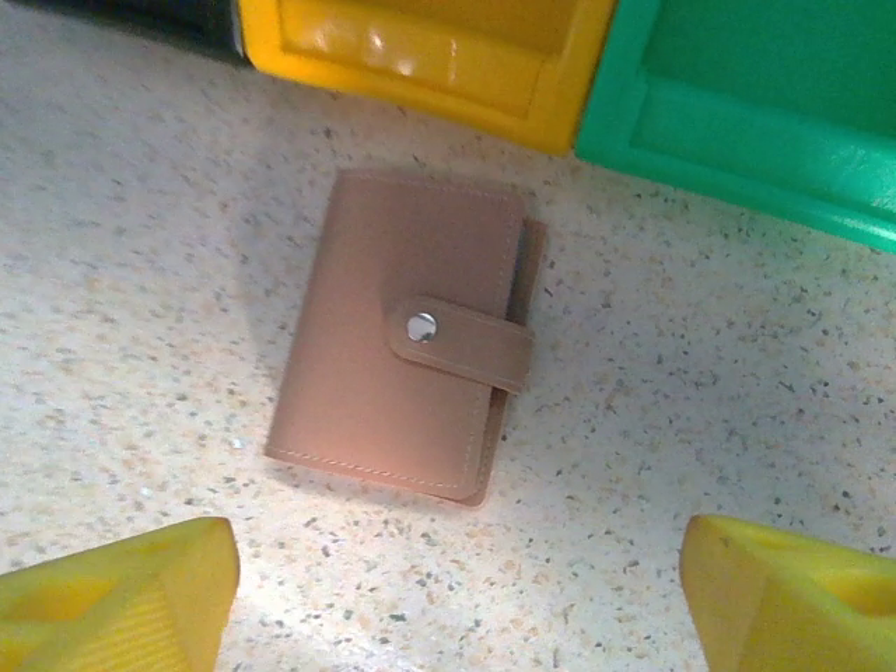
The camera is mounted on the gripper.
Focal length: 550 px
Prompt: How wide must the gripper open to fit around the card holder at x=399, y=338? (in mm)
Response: 80mm.

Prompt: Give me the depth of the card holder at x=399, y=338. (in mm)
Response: 179mm.

